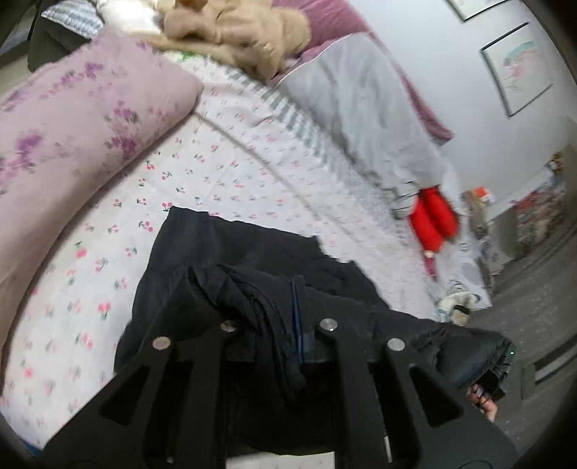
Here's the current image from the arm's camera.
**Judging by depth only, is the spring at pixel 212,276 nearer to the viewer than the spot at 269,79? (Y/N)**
I can't find the spring in this picture.

**From the camera, how far is the cherry-print bed sheet at pixel 108,260? Use centimetres. Tell me briefly.**
17.3 cm or so.

